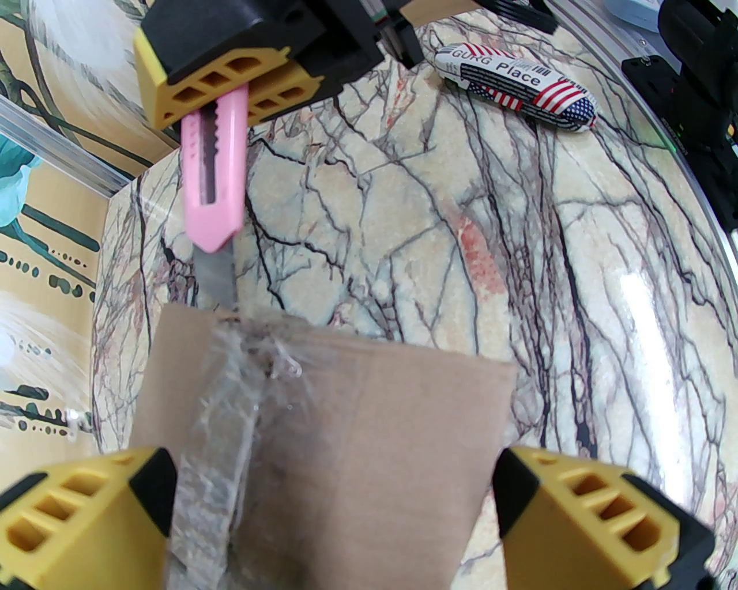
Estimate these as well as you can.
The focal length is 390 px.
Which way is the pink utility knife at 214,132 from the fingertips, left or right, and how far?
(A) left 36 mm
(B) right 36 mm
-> A
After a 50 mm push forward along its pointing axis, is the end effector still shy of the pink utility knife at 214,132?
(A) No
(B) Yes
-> B
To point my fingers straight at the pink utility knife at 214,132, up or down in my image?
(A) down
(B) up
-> B
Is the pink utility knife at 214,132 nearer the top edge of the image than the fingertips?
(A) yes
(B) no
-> A
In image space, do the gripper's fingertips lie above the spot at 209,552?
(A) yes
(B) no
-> A
